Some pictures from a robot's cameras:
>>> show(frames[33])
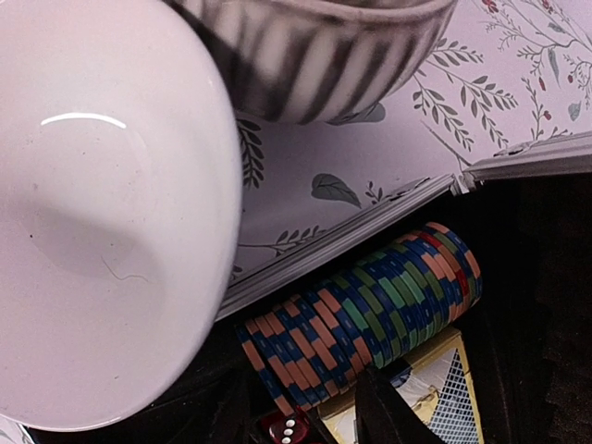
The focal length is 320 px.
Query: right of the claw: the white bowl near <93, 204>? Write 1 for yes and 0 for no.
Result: 0
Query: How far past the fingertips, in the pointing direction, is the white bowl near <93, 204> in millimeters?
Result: 32 millimetres
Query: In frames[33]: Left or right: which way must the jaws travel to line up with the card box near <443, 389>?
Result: Right
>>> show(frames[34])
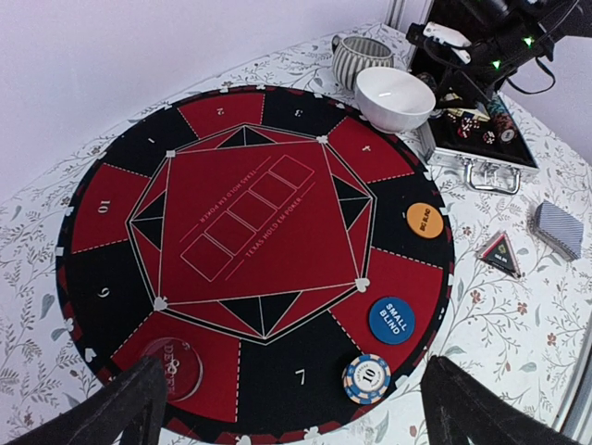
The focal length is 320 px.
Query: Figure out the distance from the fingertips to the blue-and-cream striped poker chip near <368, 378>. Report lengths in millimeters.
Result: 185 millimetres
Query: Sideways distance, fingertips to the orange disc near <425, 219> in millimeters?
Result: 158 millimetres to the right
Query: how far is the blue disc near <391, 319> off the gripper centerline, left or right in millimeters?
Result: 96 millimetres to the right
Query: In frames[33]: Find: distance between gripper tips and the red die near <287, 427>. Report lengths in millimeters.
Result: 35 millimetres
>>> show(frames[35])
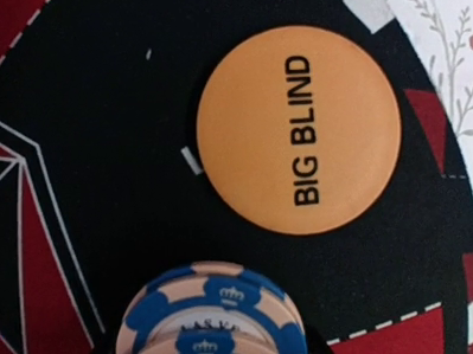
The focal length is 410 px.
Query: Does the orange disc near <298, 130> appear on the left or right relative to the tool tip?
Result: Right
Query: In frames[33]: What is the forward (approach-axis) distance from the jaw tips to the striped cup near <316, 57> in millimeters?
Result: 11 millimetres
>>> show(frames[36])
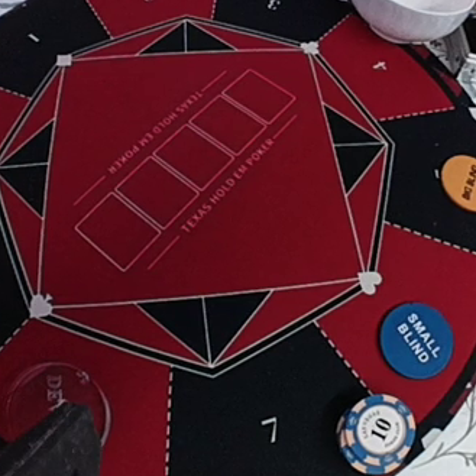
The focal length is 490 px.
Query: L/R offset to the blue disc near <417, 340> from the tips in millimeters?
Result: 73 millimetres to the right
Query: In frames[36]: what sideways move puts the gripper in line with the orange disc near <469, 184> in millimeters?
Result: 129 millimetres to the right
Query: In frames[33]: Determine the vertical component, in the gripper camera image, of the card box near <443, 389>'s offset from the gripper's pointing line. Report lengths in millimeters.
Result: 25 millimetres down
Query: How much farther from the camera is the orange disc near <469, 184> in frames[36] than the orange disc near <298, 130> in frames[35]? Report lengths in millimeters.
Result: 268 millimetres
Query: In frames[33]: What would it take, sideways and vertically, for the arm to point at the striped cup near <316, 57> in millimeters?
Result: 3 millimetres to the right and 93 millimetres up
